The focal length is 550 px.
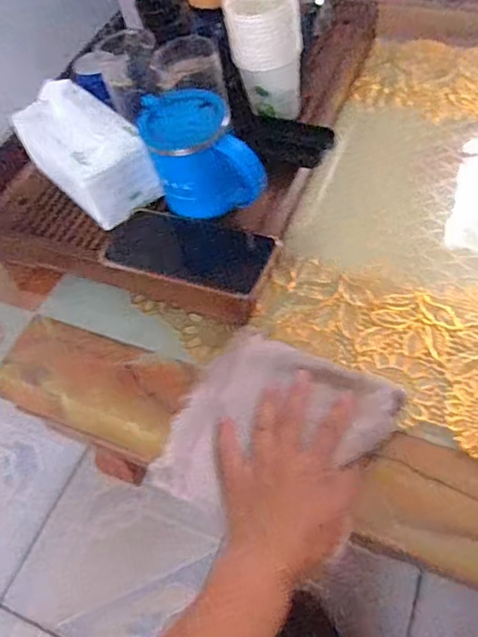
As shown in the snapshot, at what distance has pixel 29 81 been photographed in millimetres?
1334

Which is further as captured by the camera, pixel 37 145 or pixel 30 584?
pixel 30 584

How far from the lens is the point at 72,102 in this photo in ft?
1.732

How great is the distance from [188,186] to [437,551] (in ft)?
1.253

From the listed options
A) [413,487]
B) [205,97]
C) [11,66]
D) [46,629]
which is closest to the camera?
[413,487]

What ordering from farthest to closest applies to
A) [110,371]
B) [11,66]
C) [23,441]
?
[11,66], [23,441], [110,371]

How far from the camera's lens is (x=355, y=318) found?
0.541 metres

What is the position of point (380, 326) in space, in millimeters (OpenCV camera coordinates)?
(139, 8, 531)

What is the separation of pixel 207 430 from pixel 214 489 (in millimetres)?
50

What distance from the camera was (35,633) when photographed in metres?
0.860

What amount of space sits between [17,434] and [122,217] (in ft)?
2.082

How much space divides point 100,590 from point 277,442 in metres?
0.590

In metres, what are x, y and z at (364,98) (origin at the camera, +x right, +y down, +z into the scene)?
(0.168, -0.293, 0.715)

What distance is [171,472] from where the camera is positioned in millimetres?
479

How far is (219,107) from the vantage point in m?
0.503

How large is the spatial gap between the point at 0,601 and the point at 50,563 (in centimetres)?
8.9

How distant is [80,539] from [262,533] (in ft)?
2.071

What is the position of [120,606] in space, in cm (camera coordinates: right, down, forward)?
(-18.4, 44.7, 87.4)

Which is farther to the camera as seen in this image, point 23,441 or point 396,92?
point 23,441

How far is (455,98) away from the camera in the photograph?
0.696 m

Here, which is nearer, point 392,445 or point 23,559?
point 392,445

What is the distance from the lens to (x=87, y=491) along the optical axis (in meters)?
0.956

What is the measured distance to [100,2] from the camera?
1.332m
